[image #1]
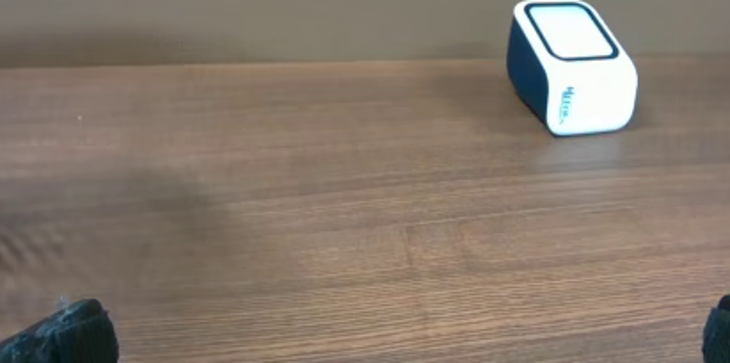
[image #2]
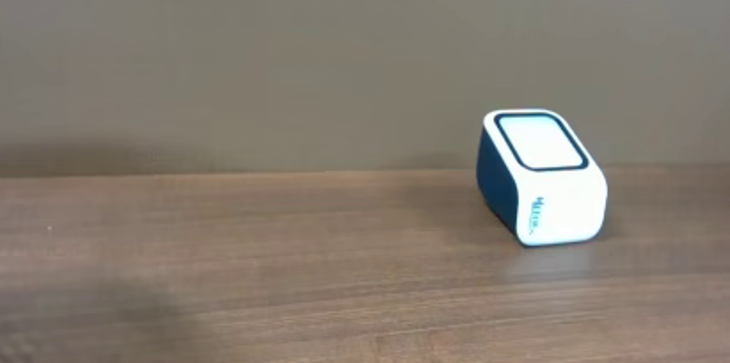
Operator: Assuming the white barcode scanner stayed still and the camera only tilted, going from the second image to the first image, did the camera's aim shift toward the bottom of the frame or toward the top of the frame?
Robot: toward the bottom of the frame
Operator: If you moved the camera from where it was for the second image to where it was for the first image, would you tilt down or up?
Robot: down
